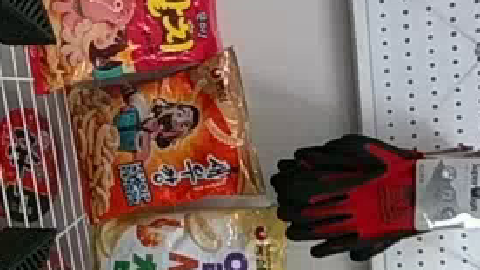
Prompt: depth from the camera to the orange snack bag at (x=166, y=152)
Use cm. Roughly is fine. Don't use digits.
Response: Forty-three centimetres

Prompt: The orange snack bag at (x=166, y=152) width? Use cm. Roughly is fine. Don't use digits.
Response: Twenty centimetres

